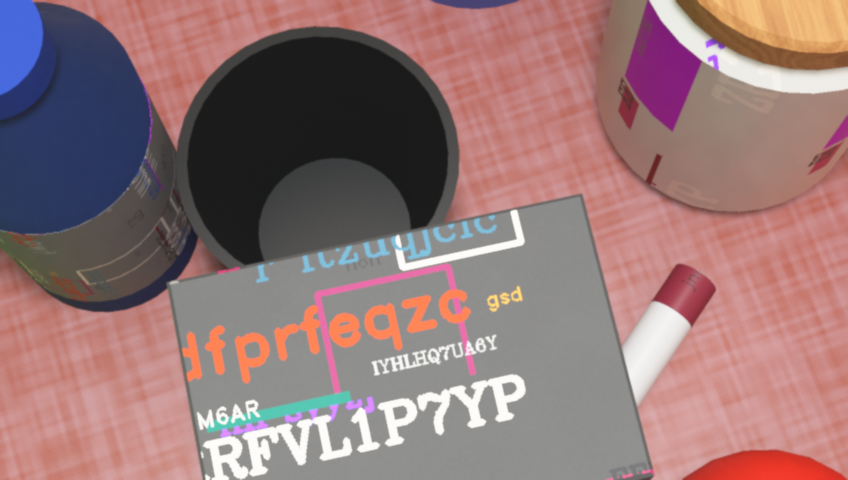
> Please give distance of the battery located at column 665, row 326 from the cup located at column 314, row 147. [centimetres] Just the number.
11.9
> Depth estimate for the battery located at column 665, row 326, please. [centimetres] Just the number.
48.1
> Depth estimate for the spot at column 638, row 33, please. [centimetres] Just the number.
42.7
> Please tell me the depth of the cup located at column 314, row 147 as seen from the camera. [centimetres] Just the number.
49.9
